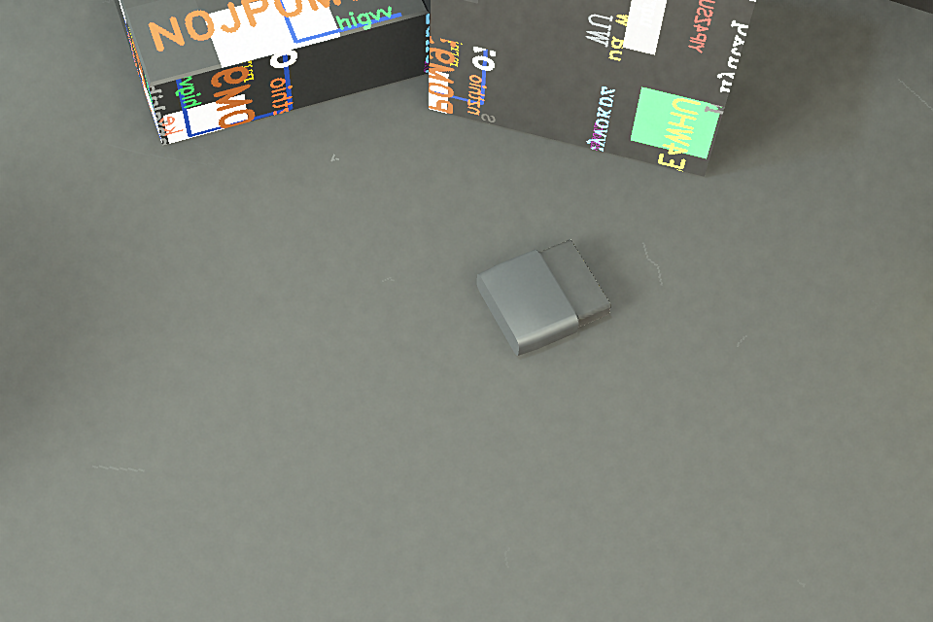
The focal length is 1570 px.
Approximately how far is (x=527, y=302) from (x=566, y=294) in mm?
12

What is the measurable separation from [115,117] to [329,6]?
0.075 meters

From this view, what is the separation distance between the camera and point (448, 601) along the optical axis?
403 millimetres

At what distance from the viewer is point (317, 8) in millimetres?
459

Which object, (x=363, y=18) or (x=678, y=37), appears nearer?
(x=678, y=37)

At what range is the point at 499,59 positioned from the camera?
45.0 centimetres

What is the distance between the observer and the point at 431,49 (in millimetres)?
454

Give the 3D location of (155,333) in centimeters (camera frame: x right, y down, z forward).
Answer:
(-8.7, 0.6, 43.8)

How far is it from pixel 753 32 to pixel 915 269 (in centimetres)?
9.6

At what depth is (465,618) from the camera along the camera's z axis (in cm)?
40.1

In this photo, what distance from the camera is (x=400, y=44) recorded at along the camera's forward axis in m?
0.469

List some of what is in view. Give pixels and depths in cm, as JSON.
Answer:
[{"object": "plug", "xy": [542, 296], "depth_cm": 43.8}]

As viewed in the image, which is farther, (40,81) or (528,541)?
(40,81)

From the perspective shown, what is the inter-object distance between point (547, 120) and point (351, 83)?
0.200ft

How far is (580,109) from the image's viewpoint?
18.06 inches

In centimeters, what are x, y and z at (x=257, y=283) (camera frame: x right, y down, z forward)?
(-6.0, -0.8, 44.8)

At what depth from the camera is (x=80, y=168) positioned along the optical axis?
46.5 cm
